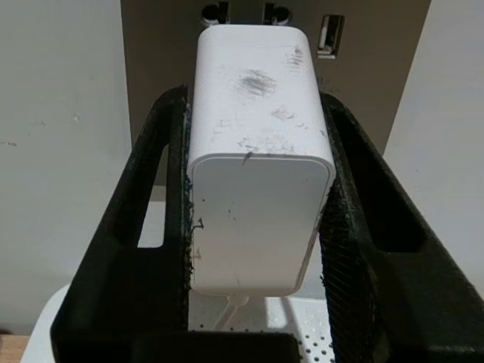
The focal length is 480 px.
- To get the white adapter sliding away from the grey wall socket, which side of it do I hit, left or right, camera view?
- right
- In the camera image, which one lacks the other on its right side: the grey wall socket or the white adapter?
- the grey wall socket
